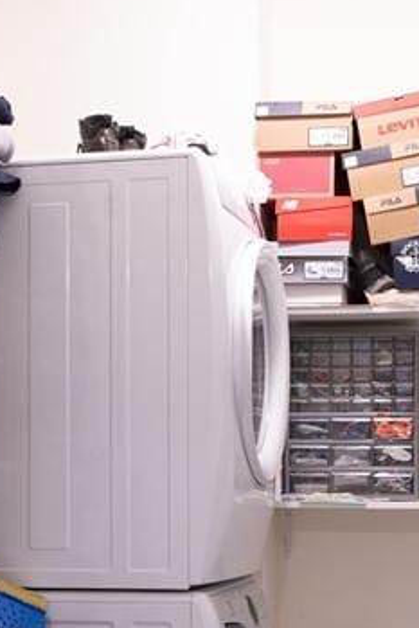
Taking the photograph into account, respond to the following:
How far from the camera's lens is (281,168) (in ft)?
12.6

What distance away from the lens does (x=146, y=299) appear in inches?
116

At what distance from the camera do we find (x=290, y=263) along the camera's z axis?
374cm

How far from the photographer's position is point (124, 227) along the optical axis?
2.99 m

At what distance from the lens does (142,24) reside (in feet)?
13.2

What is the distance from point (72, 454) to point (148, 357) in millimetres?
290

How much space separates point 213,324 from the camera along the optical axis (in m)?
2.91

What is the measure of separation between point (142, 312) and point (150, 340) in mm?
70

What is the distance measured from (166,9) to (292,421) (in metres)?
1.31

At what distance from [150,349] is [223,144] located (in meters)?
1.18

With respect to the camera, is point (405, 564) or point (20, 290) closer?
point (20, 290)

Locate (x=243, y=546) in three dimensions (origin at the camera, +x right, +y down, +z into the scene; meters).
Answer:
(0.08, 0.57, 3.11)

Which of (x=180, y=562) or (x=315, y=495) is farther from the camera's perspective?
(x=315, y=495)

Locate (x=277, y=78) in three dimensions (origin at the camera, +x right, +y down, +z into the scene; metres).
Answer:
(0.22, -0.74, 4.17)

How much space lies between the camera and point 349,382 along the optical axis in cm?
383

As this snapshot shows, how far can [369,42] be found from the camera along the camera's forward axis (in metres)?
4.11

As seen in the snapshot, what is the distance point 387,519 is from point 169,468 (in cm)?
123

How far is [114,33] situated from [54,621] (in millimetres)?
1935

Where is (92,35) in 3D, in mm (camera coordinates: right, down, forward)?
(-358, -849, 4048)

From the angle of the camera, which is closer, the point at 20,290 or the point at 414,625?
the point at 20,290

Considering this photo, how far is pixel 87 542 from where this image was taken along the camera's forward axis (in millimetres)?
2916
